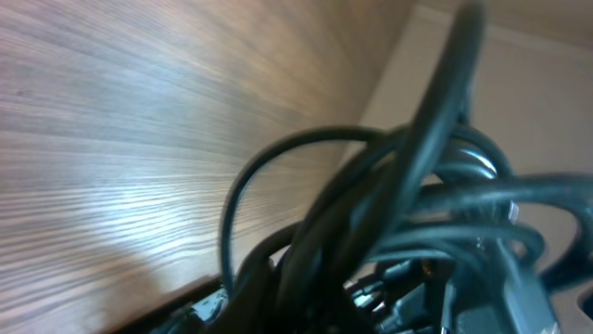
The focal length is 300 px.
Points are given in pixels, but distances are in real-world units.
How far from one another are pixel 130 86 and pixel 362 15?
458 mm

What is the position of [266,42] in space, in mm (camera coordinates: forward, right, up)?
(370, -38, 155)

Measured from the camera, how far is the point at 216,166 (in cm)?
40.3

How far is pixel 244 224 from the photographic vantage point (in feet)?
1.811

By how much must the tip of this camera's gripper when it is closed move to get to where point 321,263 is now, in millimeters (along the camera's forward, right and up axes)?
(-16, 7, 8)

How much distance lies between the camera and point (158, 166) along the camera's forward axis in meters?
0.319

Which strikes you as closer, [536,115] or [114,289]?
[114,289]

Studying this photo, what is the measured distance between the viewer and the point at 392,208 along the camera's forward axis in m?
0.080

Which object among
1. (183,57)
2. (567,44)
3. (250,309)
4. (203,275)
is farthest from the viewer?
(567,44)

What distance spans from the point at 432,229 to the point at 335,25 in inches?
18.71

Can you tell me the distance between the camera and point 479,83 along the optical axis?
746mm

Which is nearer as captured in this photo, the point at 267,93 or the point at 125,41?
the point at 125,41

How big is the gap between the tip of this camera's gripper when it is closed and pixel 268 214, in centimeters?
53.6

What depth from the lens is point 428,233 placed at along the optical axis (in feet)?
0.296

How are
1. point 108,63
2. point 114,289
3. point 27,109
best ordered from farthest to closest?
point 114,289
point 108,63
point 27,109

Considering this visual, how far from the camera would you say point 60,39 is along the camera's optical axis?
0.646ft

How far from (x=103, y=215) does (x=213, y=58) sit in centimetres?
19.0

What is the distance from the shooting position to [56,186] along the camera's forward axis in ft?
0.782

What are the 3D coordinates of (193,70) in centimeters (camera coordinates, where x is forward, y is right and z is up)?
(29.8, -10.3, 9.7)

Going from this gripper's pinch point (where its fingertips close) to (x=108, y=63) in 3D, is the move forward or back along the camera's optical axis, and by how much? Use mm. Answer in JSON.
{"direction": "forward", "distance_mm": 133}

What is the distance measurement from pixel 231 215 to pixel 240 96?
0.618 feet

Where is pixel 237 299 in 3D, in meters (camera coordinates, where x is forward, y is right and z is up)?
(0.067, -0.013, -0.029)

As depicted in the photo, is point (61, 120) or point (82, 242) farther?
point (82, 242)

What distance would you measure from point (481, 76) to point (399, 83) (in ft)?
0.643

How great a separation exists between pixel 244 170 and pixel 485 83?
66.1 centimetres

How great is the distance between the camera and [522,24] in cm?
68.7

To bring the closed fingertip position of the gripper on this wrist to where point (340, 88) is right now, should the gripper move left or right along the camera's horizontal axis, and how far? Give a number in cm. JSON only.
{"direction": "right", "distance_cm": 9.2}
